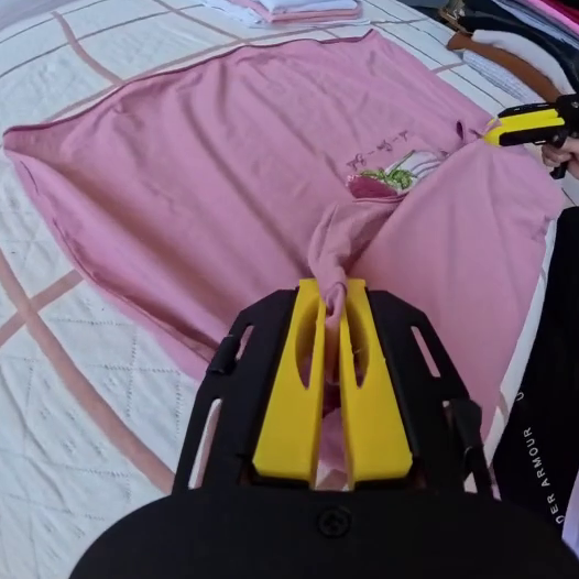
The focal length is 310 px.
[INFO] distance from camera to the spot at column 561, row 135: 23.6 cm.
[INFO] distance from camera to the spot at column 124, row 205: 20.0 cm.
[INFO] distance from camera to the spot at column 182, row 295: 17.7 cm.
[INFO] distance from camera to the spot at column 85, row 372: 15.2 cm.
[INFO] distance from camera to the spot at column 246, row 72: 30.5 cm.
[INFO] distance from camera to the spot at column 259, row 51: 33.1 cm.
